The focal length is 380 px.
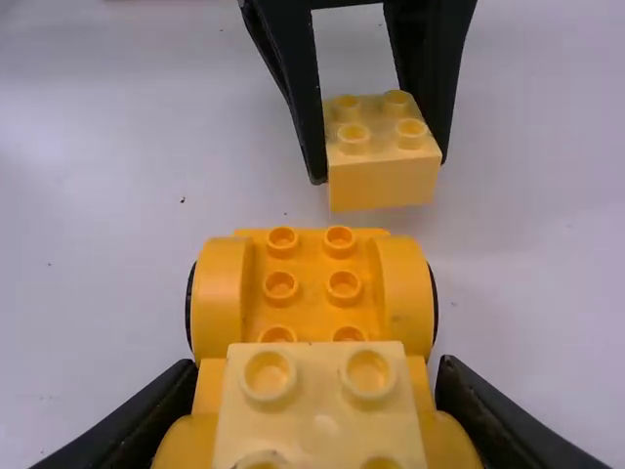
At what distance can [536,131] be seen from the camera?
174mm

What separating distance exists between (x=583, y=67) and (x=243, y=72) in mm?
191

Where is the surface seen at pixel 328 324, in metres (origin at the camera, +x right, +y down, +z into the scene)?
(0.004, 0.021, 0.093)

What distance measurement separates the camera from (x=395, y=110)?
118 millimetres

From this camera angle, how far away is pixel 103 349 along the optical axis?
0.379ft

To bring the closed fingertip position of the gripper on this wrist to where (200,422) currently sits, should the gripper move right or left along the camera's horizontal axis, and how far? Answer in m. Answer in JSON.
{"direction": "left", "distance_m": 0.022}

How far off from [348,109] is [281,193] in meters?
0.049

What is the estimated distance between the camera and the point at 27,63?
9.94 inches

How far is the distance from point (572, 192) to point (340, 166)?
0.102m

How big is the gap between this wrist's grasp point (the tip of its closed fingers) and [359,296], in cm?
2.3

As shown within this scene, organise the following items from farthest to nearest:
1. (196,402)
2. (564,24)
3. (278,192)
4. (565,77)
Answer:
(564,24) > (565,77) > (278,192) > (196,402)

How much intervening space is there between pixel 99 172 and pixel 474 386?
172 mm

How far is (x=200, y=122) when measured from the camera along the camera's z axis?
0.635 ft

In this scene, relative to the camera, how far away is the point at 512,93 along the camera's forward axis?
0.196 meters

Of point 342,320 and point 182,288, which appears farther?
point 182,288

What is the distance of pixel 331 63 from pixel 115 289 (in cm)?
17.5

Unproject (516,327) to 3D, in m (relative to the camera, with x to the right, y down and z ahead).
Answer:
(0.060, 0.026, 0.113)

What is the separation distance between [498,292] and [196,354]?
0.304 feet

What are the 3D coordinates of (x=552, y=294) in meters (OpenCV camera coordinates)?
(0.075, 0.018, 0.120)

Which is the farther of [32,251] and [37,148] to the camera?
[37,148]

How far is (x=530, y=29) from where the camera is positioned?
0.244 meters

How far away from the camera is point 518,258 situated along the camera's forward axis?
129 mm

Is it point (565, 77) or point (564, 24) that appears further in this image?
point (564, 24)

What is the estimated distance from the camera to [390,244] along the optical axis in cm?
9.9

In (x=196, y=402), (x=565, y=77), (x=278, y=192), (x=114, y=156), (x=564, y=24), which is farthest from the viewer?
(x=564, y=24)

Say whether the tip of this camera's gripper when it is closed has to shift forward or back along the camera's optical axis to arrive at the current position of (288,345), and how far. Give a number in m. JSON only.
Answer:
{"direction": "back", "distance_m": 0.025}

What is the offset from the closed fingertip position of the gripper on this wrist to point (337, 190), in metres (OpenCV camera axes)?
(0.006, -0.049, 0.018)
